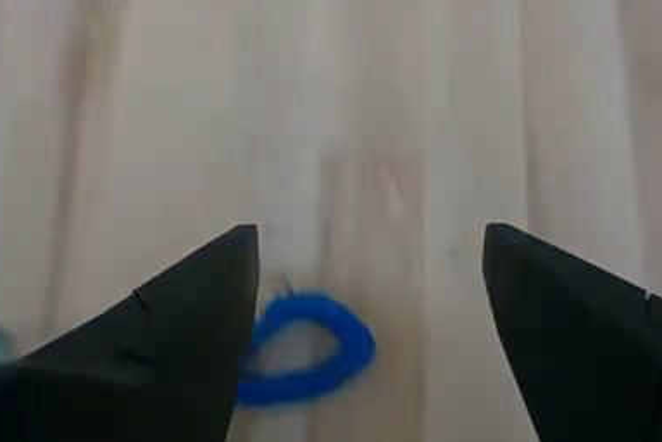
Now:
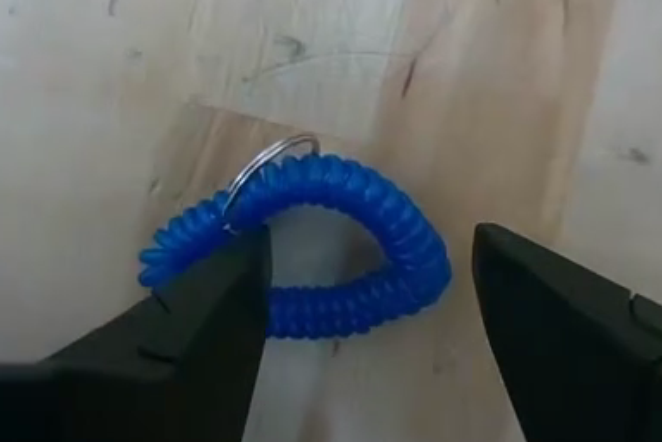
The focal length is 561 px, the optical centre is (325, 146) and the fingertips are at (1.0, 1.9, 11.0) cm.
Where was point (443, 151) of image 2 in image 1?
[355, 268]
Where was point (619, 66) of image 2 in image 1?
[433, 209]
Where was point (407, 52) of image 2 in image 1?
[325, 221]
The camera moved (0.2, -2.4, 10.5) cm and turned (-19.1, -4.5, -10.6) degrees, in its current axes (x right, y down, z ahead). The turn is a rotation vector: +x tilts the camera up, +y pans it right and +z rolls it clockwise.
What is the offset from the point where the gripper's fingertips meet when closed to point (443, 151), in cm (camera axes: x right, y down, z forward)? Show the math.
Same point in image 1: (355, 268)
Lens distortion: small
Without the rotation = (355, 268) rotated by (19.1, 4.5, 10.6) degrees = (393, 87)
Disparity in y = 87 - 151 = -64 px
Pixels from centre = 87 - 146 = -59 px
Depth = (focal length * move down - pixels from centre * move ahead) / disparity = (561 * (-2.4) - (-59) * 10.5) / (-64) = (-1346.4 - (-619.5)) / (-64) = -726.9 / (-64) = 11.4 cm
Right of the camera = (x - centre x) * depth / focal length = (443 - 325) * 11.4 / 561 = 2.4 cm
Down from the camera = (y - centre y) * depth / focal length = (151 - 146) * 11.4 / 561 = 0.1 cm
Offset = (right, down, depth) - fingertips = (2.4, 0.1, 11.4) - (1.0, 1.9, 11.0) = (1.4, -1.8, 0.4) cm
If I closed now, would that point be between the fingertips? maybe
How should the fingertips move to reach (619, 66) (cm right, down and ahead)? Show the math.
Same point in image 1: (433, 209)
Lens distortion: small
Without the rotation = (433, 209) rotated by (19.1, 4.5, 10.6) degrees = (485, 44)
Disparity in x = 485 - 619 = -134 px
Pixels from centre = 485 - 325 = 160 px
Depth = (focal length * move right - pixels from centre * move ahead) / disparity = (561 * 0.2 - 160 * 10.5) / (-134) = (112.2 - 1680) / (-134) = -1567.8 / (-134) = 11.7 cm
Right of the camera = (x - centre x) * depth / focal length = (619 - 325) * 11.7 / 561 = 6.1 cm
Down from the camera = (y - centre y) * depth / focal length = (66 - 146) * 11.7 / 561 = -1.7 cm
Offset = (right, down, depth) - fingertips = (6.1, -1.7, 11.7) - (1.0, 1.9, 11.0) = (5.1, -3.6, 0.7) cm
If I closed now, would that point be between the fingertips? no
